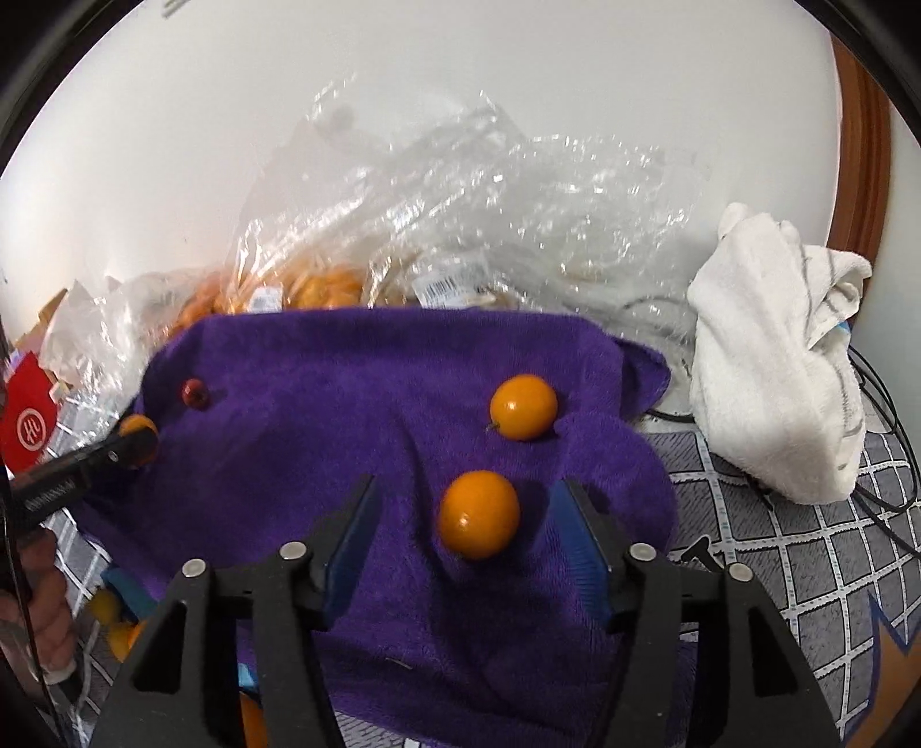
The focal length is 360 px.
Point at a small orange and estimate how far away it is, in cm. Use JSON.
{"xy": [481, 512], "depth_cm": 12.1}
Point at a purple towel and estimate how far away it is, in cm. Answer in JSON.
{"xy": [321, 398], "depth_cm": 21.4}
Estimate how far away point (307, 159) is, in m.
0.256
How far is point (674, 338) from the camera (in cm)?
22.7
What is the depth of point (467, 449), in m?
0.177
